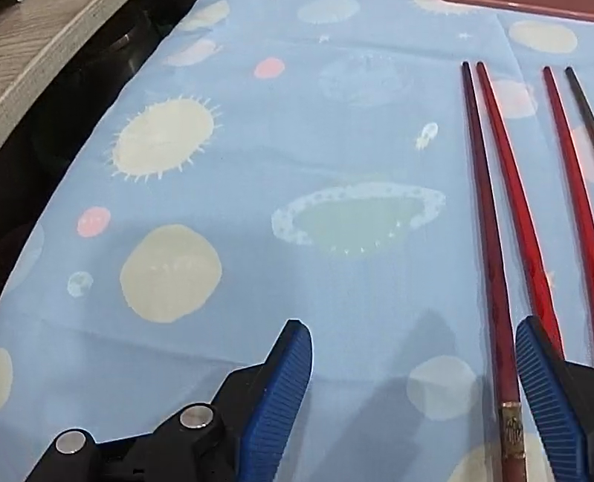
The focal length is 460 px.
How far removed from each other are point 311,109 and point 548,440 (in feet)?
0.67

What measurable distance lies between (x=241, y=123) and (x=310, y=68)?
60mm

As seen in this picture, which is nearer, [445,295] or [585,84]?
[445,295]

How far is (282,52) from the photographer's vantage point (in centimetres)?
28.3

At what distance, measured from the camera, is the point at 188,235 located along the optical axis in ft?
0.68

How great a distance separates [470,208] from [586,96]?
0.393ft

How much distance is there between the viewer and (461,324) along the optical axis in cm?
16.0

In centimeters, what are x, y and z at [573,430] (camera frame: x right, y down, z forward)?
(4.8, 3.6, 6.7)

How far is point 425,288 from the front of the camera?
171 mm

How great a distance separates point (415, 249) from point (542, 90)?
0.452 ft

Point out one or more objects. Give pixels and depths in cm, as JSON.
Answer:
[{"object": "blue patterned tablecloth", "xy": [260, 186], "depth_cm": 21.6}]

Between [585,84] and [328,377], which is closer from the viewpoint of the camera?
[328,377]

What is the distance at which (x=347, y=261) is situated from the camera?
185 millimetres

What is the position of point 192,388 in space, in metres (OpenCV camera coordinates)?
(-0.041, 0.055, 0.164)

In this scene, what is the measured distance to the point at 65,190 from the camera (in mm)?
240

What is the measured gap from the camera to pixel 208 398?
0.528ft

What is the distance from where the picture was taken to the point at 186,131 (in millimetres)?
250

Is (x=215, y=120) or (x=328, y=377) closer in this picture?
(x=328, y=377)
